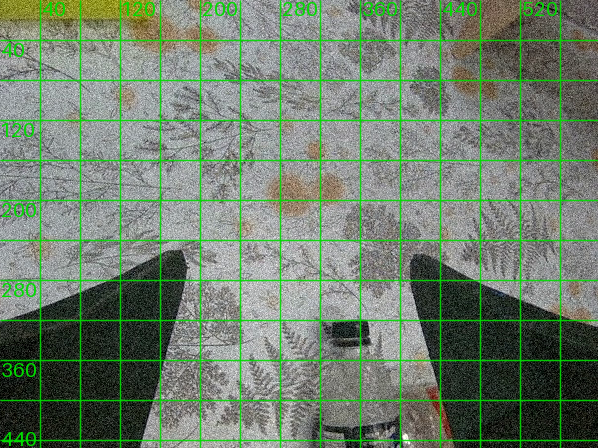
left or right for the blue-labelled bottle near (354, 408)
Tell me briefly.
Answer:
With respect to the fingers, the blue-labelled bottle near (354, 408) is located on the right.
